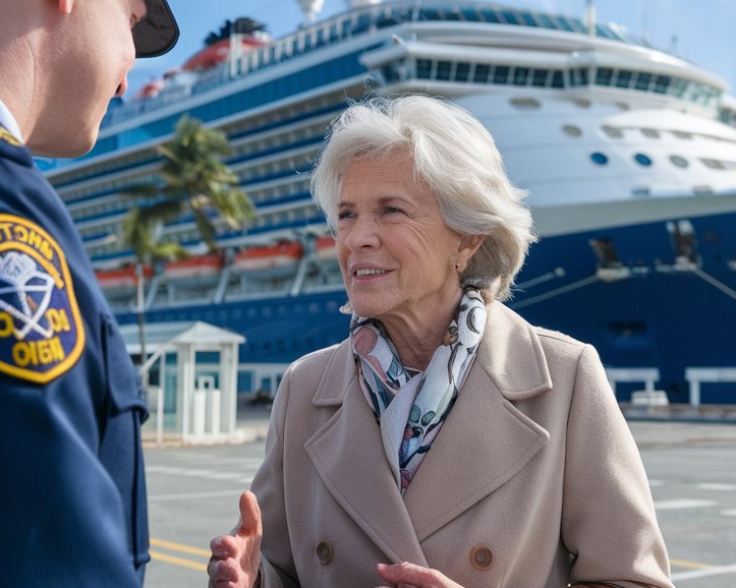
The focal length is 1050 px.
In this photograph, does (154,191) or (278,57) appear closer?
(154,191)

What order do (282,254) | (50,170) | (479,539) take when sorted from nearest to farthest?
1. (479,539)
2. (282,254)
3. (50,170)

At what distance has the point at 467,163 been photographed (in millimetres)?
2523

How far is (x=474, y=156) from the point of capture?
254 centimetres

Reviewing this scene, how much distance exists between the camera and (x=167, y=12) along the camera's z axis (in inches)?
62.4

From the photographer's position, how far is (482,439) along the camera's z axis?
93.0 inches

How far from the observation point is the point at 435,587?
2048mm

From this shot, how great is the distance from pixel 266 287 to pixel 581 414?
3671 cm

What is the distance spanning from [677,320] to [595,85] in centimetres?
791

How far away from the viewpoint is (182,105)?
150ft

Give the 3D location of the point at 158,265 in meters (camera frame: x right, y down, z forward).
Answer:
(-8.98, -1.24, 44.77)

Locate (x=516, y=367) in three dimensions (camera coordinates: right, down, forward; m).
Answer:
(0.34, 0.17, 2.46)

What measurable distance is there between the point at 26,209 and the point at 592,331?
28084 millimetres

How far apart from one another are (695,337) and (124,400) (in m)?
27.3

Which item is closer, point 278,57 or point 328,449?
point 328,449

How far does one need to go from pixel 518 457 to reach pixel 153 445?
730 inches

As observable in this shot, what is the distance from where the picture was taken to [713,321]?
87.1 feet

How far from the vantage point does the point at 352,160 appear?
102 inches

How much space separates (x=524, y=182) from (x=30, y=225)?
27672 millimetres

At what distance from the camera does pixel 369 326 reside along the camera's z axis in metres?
2.60

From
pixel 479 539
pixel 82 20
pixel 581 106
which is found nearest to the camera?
pixel 82 20

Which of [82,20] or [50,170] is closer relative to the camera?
[82,20]

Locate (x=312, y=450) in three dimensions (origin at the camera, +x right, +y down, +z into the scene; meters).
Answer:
(-0.13, 0.37, 2.54)
